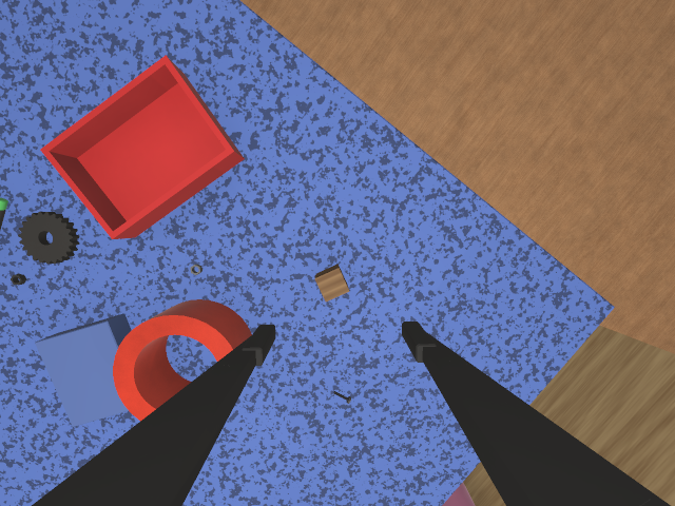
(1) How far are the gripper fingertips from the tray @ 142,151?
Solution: The fingertips are 26.7 centimeters from the tray.
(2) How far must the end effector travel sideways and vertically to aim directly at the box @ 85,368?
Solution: You'd go 24.5 centimeters to the left and 9.1 centimeters down.
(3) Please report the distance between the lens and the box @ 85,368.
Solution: About 26.4 centimeters from the camera.
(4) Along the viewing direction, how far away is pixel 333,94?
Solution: Its depth is about 26.4 centimeters.
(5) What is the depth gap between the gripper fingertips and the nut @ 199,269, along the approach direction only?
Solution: Roughly 14.4 centimeters ahead of the tips.
